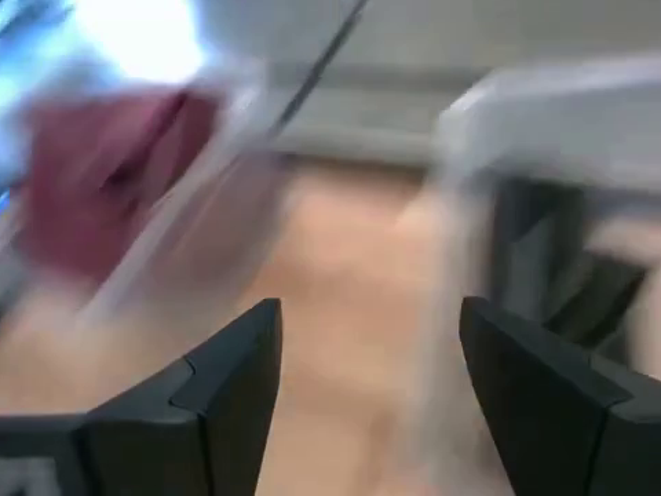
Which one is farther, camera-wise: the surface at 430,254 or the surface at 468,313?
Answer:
the surface at 430,254
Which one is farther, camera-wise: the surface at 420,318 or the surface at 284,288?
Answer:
the surface at 284,288
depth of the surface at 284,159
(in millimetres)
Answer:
about 463 mm
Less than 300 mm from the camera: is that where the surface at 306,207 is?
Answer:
no
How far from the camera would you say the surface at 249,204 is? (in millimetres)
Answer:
about 432 mm
